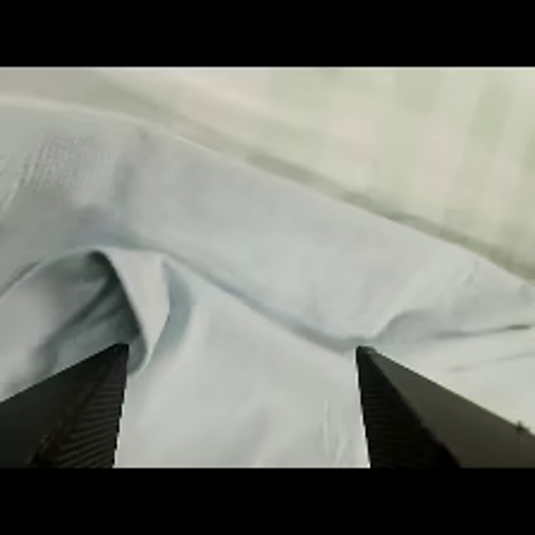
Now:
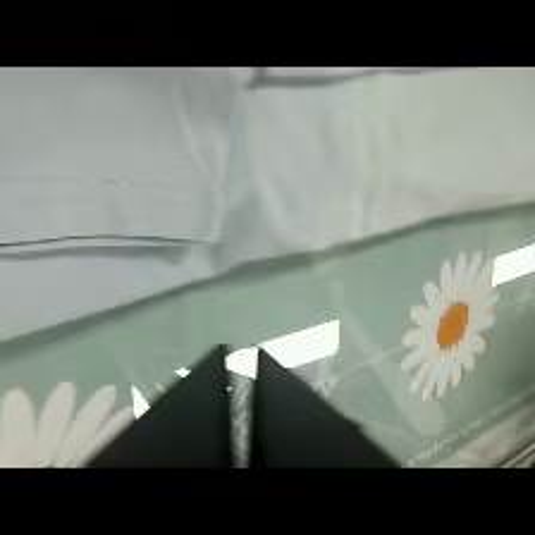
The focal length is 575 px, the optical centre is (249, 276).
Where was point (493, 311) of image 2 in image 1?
out of view
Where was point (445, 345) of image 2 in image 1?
out of view
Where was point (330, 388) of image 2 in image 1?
out of view
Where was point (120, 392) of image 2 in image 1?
out of view
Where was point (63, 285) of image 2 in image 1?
out of view
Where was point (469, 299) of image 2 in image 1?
out of view
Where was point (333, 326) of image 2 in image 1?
out of view
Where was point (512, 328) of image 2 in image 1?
out of view
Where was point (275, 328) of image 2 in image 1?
out of view
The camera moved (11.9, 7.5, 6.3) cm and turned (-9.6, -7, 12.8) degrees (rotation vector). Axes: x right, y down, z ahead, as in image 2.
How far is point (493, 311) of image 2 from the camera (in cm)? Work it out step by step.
Match in image 1: out of view, so can't triangulate
Depth: about 47.1 cm
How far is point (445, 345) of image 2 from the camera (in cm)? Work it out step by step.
Match in image 1: out of view, so can't triangulate
Depth: about 43.9 cm
